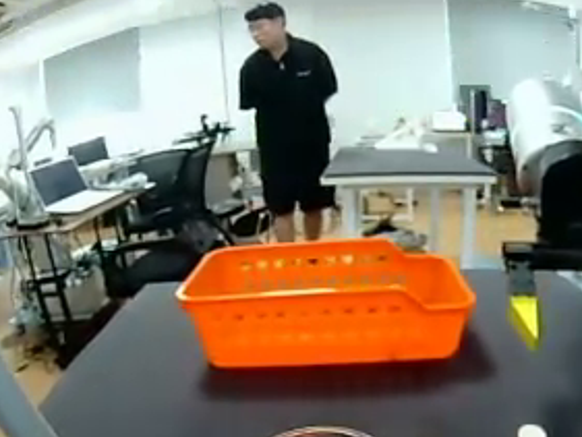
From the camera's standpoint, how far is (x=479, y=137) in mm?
4510

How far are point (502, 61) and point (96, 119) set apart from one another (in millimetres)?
5158

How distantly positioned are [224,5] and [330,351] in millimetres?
5361

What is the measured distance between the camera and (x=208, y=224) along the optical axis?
6.330ft

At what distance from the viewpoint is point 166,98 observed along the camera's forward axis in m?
5.315

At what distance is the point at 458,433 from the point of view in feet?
0.999

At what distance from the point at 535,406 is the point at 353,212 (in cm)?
152.7

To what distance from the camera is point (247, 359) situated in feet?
1.420

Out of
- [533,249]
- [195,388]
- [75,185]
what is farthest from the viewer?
[75,185]

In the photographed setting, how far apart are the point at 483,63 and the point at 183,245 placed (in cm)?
457.9

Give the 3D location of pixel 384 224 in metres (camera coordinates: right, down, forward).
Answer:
(0.580, 0.031, 2.728)

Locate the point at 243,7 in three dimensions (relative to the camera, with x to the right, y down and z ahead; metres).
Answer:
(-0.610, -2.611, 4.912)

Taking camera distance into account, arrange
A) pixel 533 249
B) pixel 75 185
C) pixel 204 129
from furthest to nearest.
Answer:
pixel 204 129 > pixel 75 185 > pixel 533 249

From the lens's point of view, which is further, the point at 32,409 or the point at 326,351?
the point at 326,351

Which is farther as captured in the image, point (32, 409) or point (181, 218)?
point (181, 218)

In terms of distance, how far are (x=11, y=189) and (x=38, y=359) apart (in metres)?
1.026

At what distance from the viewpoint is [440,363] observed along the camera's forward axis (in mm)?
408

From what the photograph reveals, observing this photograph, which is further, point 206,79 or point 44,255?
point 206,79

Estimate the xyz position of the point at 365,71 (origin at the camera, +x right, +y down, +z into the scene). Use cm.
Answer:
(81.8, -175.8, 492.5)

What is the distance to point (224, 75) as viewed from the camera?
5.167 meters

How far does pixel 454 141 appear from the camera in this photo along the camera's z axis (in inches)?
186.03

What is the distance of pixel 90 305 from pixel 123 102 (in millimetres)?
3807

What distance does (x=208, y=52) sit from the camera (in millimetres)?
5116
